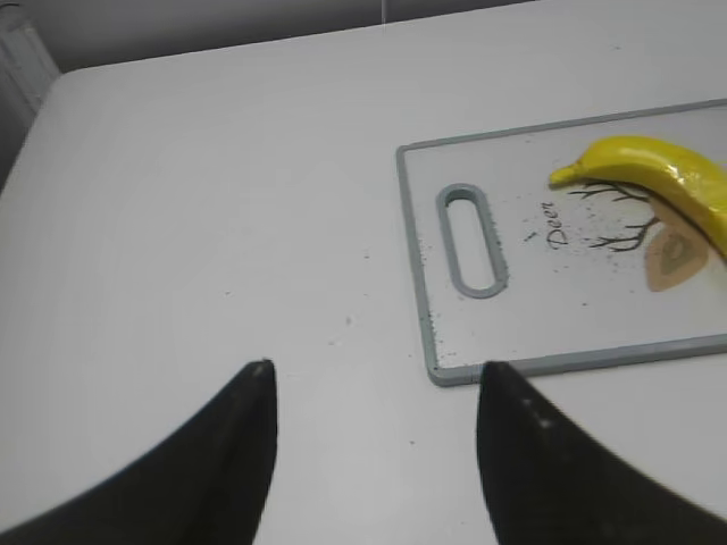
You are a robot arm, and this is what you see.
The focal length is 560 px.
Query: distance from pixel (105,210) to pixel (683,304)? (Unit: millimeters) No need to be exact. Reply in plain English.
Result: Roughly 469 millimetres in a straight line.
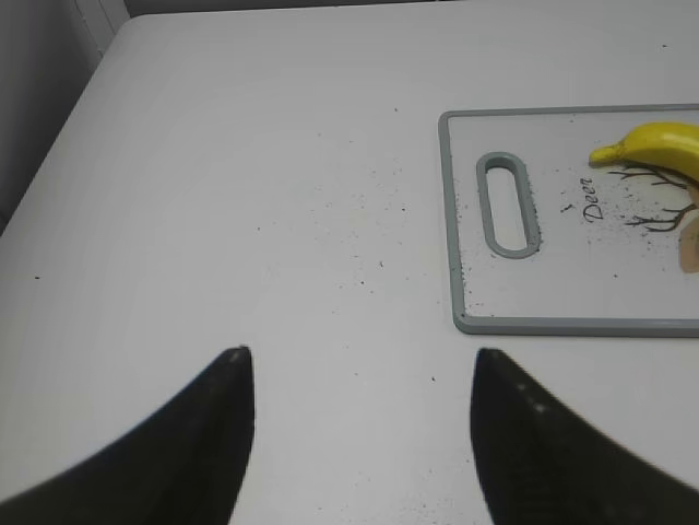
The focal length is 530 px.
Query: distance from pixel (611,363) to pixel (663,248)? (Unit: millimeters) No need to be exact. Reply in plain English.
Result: Roughly 103 millimetres in a straight line.
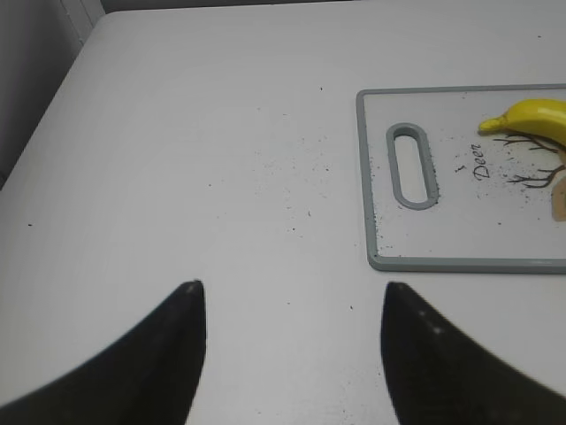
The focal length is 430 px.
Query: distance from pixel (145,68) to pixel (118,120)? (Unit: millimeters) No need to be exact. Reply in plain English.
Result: Roughly 98 millimetres in a straight line.
